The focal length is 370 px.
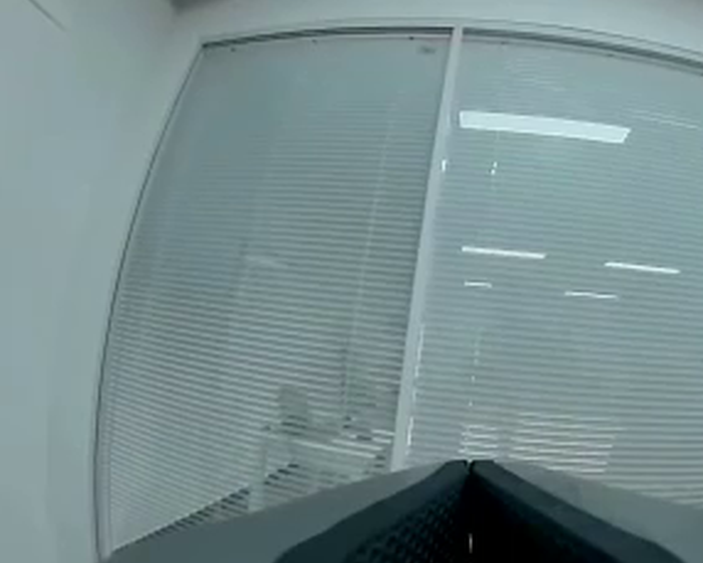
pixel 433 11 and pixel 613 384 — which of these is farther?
pixel 433 11

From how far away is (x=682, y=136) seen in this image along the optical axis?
2.971 ft

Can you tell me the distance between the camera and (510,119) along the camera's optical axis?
110.7 cm

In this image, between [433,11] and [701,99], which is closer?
[701,99]

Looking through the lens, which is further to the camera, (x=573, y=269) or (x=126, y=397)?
(x=126, y=397)

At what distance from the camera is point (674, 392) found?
0.78 m

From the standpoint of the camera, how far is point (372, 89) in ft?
4.25

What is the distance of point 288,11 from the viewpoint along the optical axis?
5.082 feet

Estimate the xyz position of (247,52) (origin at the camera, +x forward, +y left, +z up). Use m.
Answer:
(1.545, 0.504, 0.991)

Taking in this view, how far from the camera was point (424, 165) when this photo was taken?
116.1cm

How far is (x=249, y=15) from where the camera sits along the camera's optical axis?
1.62 meters

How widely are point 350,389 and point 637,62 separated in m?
1.57

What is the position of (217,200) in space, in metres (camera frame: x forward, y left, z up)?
(1.380, 0.494, 0.291)

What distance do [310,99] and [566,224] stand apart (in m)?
1.03

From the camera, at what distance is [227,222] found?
1343mm

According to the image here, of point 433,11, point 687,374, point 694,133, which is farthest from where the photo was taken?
point 433,11

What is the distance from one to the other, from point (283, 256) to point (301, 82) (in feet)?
2.34

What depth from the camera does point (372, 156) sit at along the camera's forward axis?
1.23 m

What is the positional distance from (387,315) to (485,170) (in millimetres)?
552

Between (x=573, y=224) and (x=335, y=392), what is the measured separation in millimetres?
879

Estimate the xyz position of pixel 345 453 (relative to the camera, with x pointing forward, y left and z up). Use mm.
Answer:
(1041, 35, -496)

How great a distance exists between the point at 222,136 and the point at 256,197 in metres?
0.35

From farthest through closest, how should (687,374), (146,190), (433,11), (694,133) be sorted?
1. (146,190)
2. (433,11)
3. (694,133)
4. (687,374)
